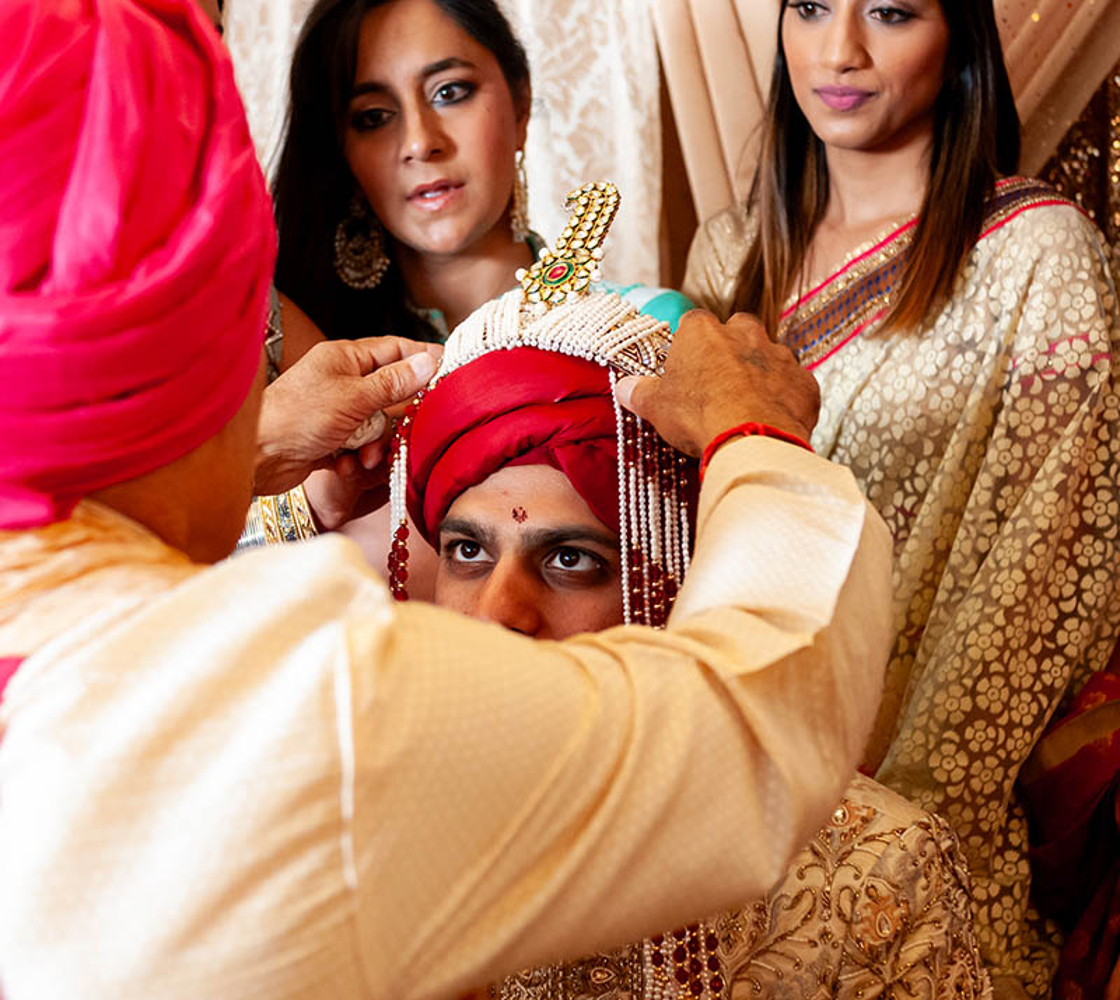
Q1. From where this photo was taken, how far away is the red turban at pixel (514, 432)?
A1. 1.50m.

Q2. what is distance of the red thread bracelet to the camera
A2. 1.24m.

